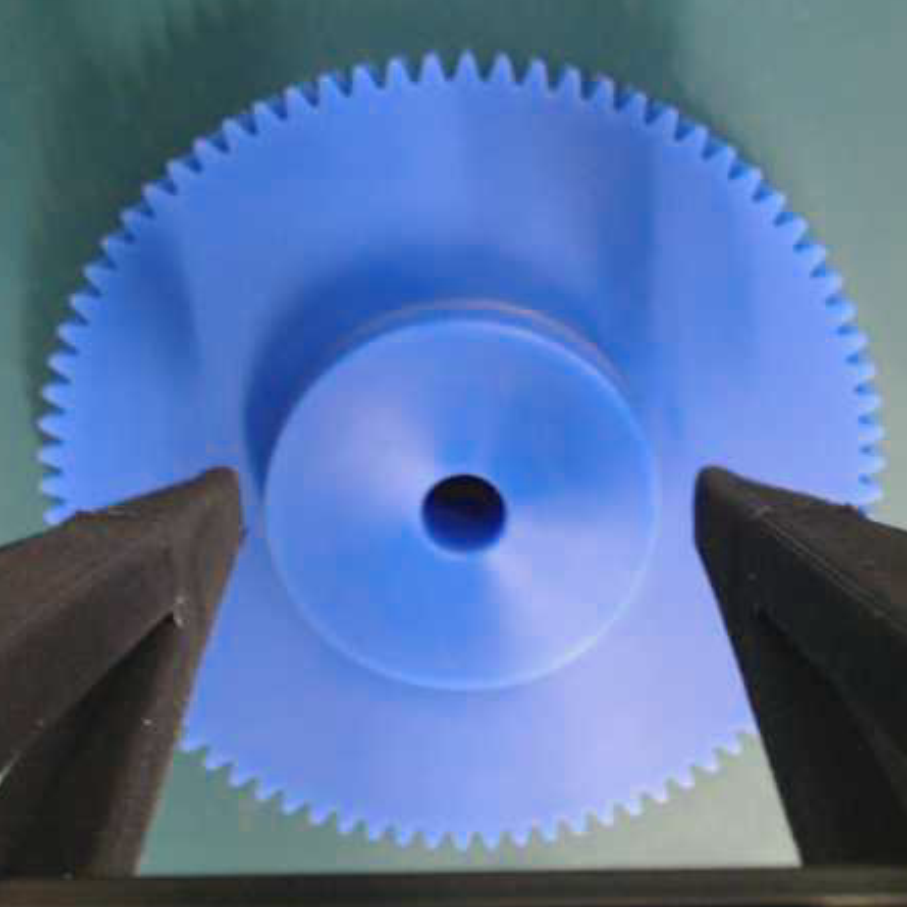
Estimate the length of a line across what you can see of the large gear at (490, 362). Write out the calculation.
Real size ≈ 12.2 cm
Edges: (259, 788), (636, 95)
Apparent size = √((636 − 259)² + (788 − 95)²) = 789 px
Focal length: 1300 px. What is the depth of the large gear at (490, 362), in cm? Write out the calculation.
Distance from the camera = focal length × real size / apparent size = 1300 × 12.2 / 789 = 20.1 cm
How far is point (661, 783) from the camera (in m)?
0.211
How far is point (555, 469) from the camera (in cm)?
18.5
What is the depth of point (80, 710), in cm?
13.5
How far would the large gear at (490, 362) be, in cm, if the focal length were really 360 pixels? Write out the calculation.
Distance from the camera = focal length × real size / apparent size = 360 × 12.2 / 789 = 5.6 cm
